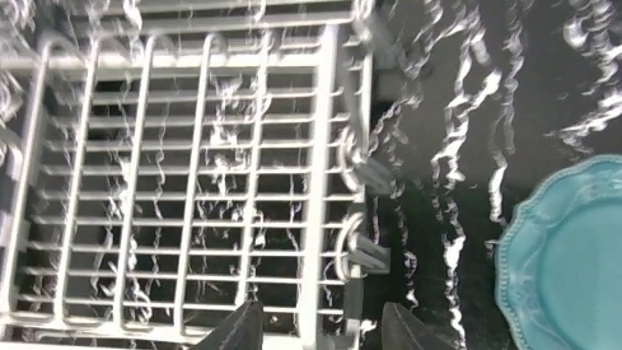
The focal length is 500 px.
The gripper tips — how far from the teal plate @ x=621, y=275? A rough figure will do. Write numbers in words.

thirty-six centimetres

